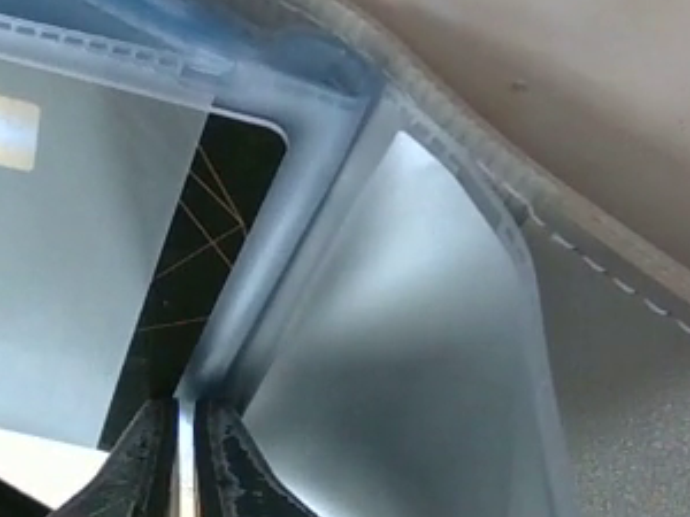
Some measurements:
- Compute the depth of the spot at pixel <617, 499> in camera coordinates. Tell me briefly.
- 4.4 inches, roughly.
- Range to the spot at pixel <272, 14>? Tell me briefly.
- Close to 3.5 inches.
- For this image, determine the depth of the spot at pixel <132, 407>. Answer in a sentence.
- It's 5.4 inches away.
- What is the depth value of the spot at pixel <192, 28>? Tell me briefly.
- Maybe 3.4 inches.
